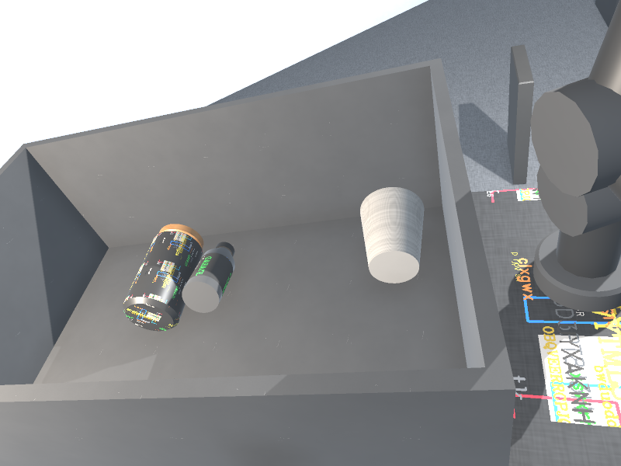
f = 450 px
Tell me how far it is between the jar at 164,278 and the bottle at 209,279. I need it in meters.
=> Approximately 0.069 metres
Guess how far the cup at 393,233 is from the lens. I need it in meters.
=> Approximately 0.543 metres
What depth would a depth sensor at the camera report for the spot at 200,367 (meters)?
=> Approximately 0.573 metres
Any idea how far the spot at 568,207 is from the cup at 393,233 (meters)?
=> Approximately 0.187 metres
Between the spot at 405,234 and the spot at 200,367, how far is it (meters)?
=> Approximately 0.305 metres
